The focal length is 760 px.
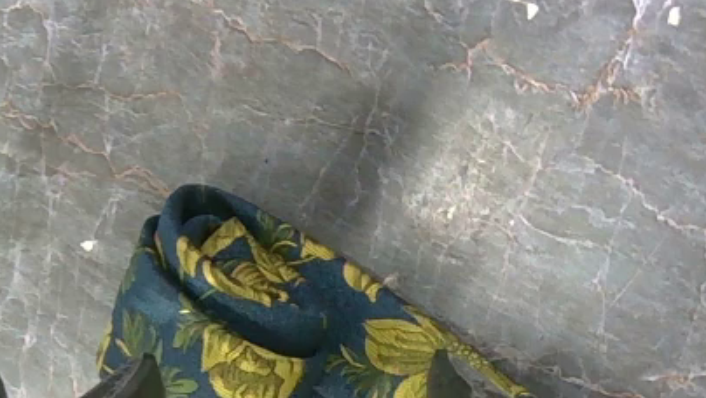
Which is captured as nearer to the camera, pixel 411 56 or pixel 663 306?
pixel 663 306

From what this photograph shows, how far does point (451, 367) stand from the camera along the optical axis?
13.4cm

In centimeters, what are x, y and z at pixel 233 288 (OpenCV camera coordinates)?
(-2.6, 2.0, 16.4)

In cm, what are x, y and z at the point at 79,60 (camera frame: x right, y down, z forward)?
(-8.9, -4.5, 24.7)

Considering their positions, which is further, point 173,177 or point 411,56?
point 173,177

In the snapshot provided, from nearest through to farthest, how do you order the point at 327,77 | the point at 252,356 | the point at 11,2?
the point at 252,356
the point at 327,77
the point at 11,2

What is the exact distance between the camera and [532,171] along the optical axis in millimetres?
188

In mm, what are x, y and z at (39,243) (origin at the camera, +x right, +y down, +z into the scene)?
(-108, 15, 252)

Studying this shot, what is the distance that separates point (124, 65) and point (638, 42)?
148mm

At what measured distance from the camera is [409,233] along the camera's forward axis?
19.9 cm

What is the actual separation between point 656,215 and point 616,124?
0.023m

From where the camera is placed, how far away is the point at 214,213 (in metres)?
0.204

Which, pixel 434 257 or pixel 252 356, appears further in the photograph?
pixel 434 257

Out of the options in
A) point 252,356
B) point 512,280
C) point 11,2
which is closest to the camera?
point 252,356

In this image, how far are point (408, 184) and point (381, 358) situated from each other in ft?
0.151

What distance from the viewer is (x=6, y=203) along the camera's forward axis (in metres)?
0.259

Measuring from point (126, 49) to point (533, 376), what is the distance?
15.6cm

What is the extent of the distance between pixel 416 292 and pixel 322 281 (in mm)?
25

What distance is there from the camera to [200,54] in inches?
8.98

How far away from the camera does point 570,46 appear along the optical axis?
0.611 feet

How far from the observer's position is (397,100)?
20.3cm

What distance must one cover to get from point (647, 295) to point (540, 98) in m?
0.053

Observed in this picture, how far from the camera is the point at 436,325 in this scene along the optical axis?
18.7cm
